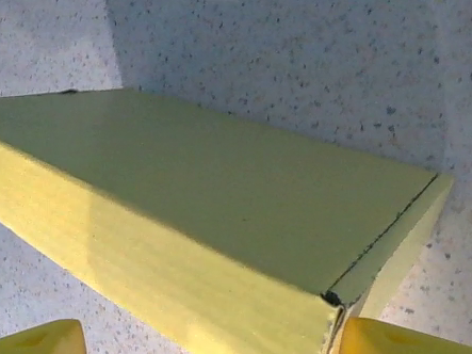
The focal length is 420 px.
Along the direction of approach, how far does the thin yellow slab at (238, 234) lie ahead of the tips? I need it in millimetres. 19 mm ahead.
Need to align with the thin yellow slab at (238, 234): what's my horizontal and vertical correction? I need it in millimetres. Slide 7 mm to the right and 16 mm up.
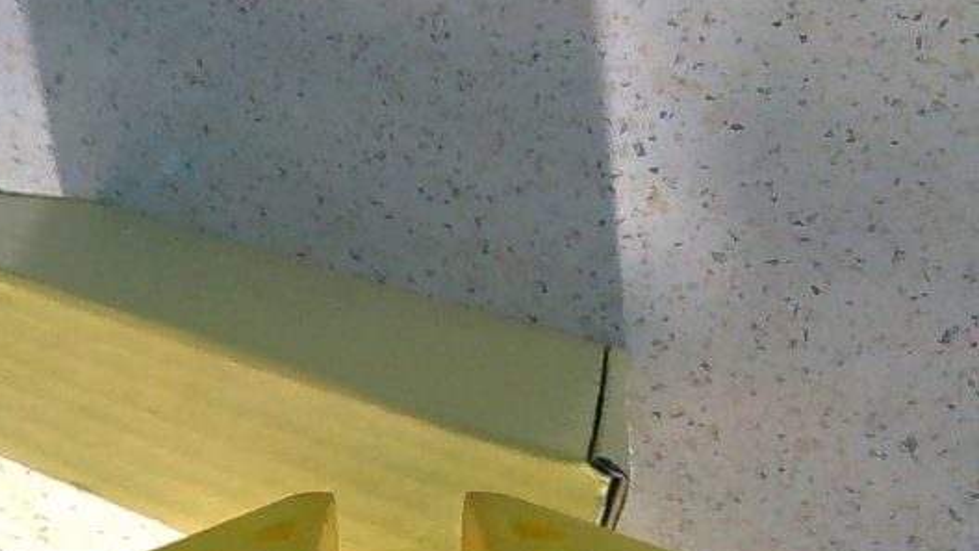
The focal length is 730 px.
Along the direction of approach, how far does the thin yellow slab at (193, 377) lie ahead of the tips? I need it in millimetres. 35 mm ahead.
